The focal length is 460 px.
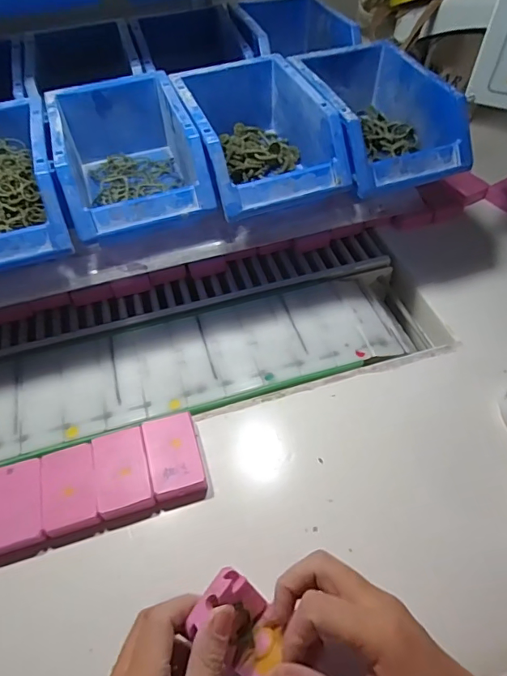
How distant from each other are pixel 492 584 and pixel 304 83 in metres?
0.464

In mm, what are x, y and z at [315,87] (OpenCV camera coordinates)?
(59, -240, 444)

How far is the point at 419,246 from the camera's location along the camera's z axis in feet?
1.955

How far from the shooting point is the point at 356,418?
0.434 meters

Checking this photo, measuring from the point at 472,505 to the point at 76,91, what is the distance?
0.528m

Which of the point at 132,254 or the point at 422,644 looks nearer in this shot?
the point at 422,644

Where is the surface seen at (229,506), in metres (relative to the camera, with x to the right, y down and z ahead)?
(-0.020, 0.141, 0.390)

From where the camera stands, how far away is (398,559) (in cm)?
36.2

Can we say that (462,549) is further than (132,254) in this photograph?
No

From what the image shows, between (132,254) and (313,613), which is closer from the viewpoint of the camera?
(313,613)

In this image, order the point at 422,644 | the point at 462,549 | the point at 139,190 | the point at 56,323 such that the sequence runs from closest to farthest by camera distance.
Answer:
1. the point at 422,644
2. the point at 462,549
3. the point at 139,190
4. the point at 56,323

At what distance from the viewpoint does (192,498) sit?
39.2cm

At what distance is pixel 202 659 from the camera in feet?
0.860

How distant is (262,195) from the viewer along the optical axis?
0.413m

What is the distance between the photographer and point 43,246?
1.269 feet

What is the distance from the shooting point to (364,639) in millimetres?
244

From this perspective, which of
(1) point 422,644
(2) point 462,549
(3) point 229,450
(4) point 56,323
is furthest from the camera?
(4) point 56,323

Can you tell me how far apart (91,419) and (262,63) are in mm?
405

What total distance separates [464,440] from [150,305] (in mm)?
353

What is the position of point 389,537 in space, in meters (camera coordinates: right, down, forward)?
(0.109, 0.160, 0.372)

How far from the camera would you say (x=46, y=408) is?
0.443 metres

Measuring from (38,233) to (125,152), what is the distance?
181 millimetres

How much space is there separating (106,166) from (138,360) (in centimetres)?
21.3
